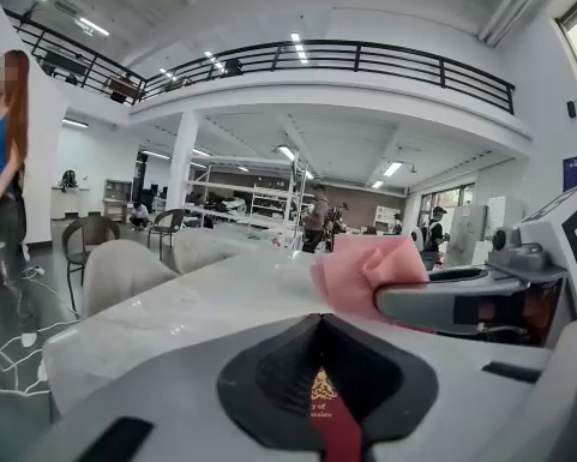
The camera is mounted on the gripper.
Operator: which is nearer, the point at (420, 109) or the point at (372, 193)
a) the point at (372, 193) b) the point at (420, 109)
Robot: b) the point at (420, 109)
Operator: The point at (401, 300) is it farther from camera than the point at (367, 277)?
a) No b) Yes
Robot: a) No
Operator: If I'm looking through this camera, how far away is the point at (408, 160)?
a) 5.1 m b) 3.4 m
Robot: b) 3.4 m
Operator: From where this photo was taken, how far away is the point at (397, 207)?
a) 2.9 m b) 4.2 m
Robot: b) 4.2 m
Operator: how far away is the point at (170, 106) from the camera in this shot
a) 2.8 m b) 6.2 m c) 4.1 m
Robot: a) 2.8 m
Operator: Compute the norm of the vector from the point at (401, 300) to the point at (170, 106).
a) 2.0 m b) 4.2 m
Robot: b) 4.2 m
